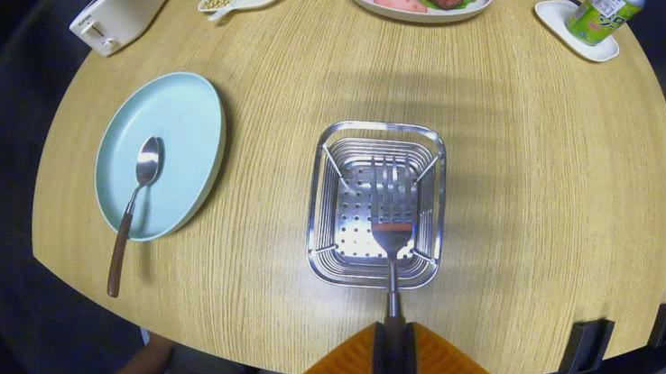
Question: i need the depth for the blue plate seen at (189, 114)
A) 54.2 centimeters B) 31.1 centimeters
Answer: B

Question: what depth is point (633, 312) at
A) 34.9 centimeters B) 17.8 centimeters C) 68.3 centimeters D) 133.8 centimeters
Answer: B

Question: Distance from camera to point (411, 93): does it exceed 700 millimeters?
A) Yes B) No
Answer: B

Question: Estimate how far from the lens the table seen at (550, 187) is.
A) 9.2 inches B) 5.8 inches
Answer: A

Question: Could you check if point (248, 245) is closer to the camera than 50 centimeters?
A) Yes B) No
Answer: A

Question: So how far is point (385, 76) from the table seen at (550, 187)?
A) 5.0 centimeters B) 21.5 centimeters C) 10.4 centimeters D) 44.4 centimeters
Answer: B

